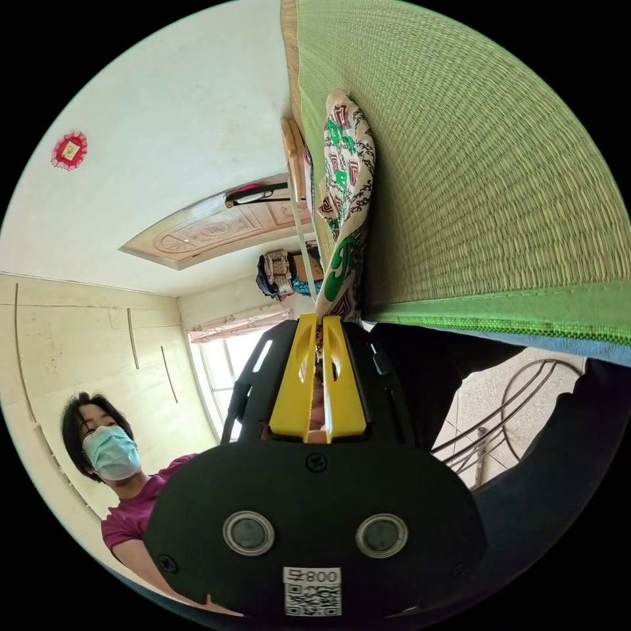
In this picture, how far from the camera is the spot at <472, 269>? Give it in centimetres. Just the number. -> 8.8
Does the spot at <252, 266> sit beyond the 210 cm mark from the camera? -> yes
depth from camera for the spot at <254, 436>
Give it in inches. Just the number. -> 2.2
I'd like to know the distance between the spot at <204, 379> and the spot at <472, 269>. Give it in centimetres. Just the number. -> 451.0
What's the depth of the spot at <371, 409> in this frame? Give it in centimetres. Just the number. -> 6.4
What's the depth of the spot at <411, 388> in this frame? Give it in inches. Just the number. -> 9.9
